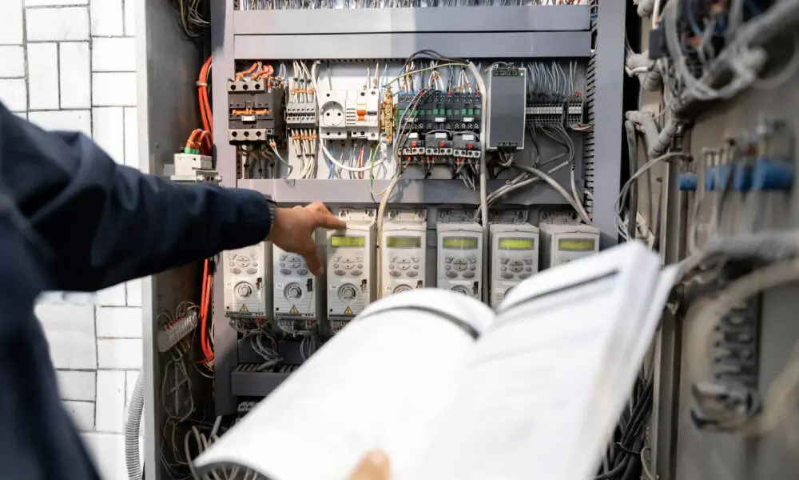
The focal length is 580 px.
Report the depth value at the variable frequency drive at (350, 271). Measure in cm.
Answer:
Maybe 95.2 centimeters.
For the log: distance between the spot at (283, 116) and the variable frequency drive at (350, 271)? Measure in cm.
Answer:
Best guess: 30.9 centimeters.
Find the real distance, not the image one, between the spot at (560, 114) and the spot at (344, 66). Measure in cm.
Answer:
Estimated: 39.6 centimeters.
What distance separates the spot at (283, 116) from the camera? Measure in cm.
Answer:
Roughly 102.9 centimeters.
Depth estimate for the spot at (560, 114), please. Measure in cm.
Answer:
It's about 99.4 centimeters away.
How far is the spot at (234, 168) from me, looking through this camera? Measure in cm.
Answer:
102.3 centimeters, roughly.
